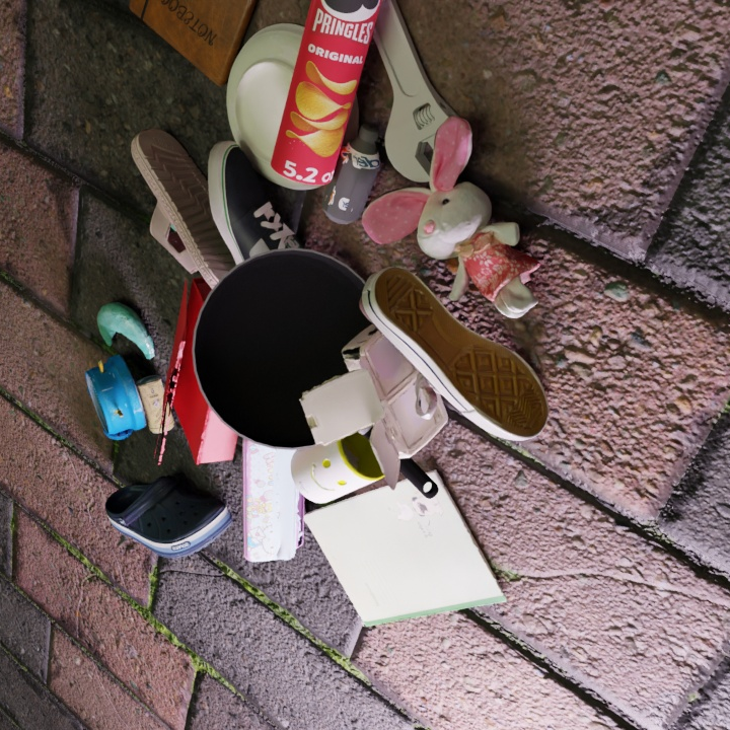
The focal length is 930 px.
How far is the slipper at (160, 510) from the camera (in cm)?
141.9
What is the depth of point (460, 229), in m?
0.879
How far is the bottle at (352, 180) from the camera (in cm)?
99.7
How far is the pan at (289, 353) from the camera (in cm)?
106.5
